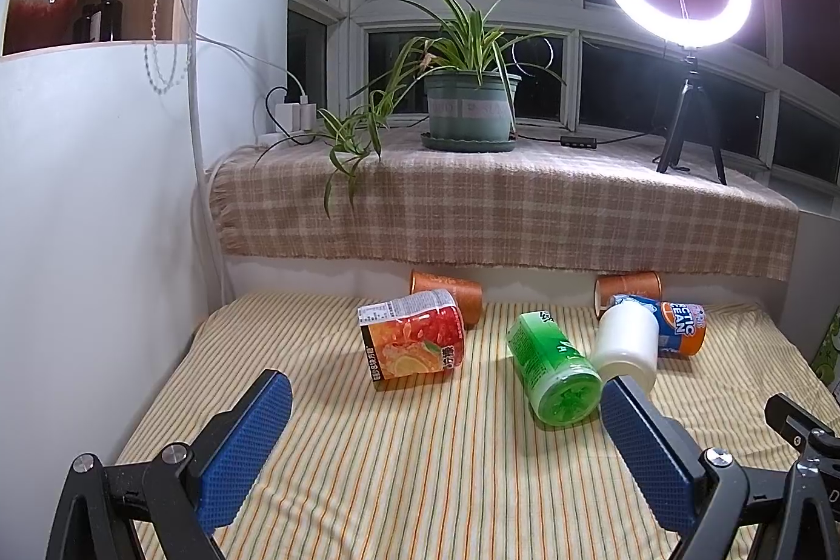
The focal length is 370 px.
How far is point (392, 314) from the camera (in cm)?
35.7
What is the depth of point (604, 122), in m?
1.107
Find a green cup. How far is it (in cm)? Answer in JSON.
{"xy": [554, 369], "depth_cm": 30.8}
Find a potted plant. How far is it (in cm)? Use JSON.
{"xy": [473, 111], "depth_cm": 49.9}
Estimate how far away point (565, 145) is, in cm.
63.6
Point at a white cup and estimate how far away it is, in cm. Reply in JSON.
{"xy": [627, 342], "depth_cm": 32.7}
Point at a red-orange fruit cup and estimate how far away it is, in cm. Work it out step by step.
Pixel: (412, 339)
Edges: (365, 348), (464, 323)
Size in pixels = sqrt((464 - 365)**2 + (348 - 323)**2) = 102 px
Actual size ~ 9.6 cm
Distance from the camera = focal length * actual size / size in pixels = 370 * 9.6 / 102 = 34.8 cm
